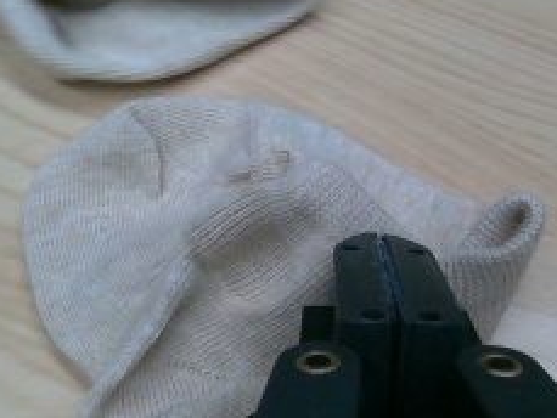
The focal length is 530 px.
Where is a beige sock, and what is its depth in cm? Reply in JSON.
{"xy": [198, 202], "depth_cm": 10.7}
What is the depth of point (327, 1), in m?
0.168
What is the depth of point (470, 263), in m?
0.097
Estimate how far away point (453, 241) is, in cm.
11.1
